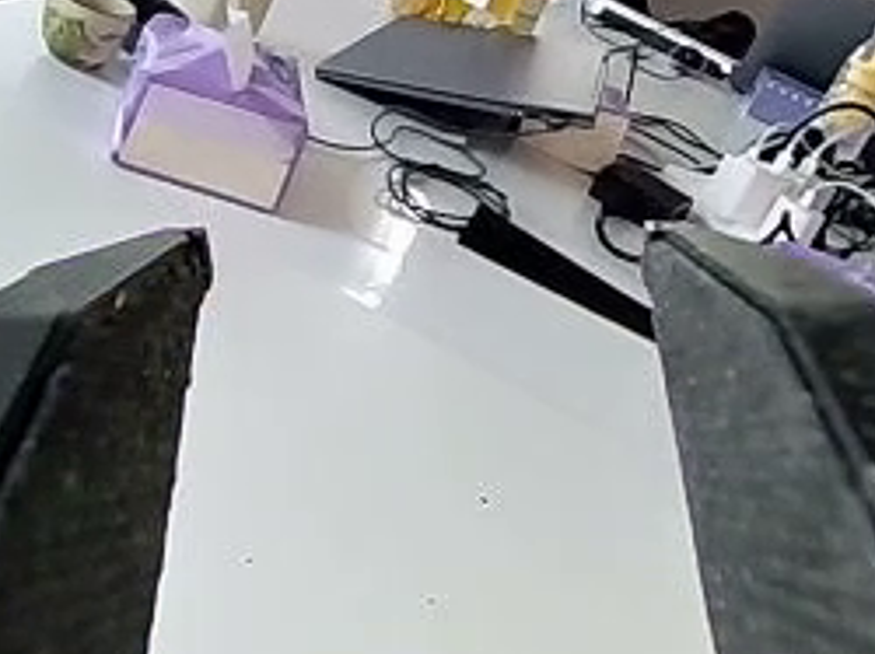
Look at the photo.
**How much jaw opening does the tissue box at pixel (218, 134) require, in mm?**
approximately 100mm

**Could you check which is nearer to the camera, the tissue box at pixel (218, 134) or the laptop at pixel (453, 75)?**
the tissue box

